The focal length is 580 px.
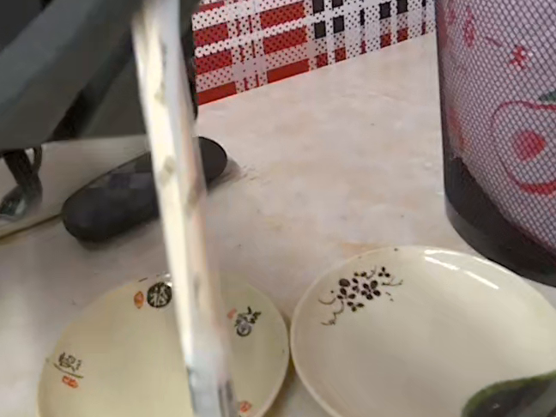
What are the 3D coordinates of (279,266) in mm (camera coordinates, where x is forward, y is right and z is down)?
(438, -1, 39)

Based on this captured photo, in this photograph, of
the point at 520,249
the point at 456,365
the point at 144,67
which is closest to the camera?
the point at 144,67

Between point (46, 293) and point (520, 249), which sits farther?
point (46, 293)

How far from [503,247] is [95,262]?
30.8 centimetres

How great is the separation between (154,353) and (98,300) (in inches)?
2.39

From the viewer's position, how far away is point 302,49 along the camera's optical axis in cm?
81.1

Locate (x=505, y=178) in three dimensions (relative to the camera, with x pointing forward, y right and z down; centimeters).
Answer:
(38.2, 14.3, -1.9)

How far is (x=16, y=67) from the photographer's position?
0.115 metres

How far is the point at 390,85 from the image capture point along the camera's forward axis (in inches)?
27.69

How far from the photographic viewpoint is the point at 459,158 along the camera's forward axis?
419 mm

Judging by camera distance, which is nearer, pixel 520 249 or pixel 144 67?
pixel 144 67

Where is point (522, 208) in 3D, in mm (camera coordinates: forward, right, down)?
(384, 153, -1)

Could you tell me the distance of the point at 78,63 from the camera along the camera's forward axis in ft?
0.373

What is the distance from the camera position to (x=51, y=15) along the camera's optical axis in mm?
107

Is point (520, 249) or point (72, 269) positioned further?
point (72, 269)

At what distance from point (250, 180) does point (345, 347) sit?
226 mm

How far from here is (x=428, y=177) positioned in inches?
20.62

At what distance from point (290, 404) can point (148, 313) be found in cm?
12.0

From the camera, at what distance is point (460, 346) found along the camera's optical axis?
13.98 inches

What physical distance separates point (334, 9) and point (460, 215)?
46.1 cm

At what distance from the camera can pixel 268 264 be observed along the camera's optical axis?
44.2 cm

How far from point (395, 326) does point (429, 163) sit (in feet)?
0.687

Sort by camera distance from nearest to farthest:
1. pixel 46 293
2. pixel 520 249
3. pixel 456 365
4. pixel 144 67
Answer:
pixel 144 67 < pixel 456 365 < pixel 520 249 < pixel 46 293
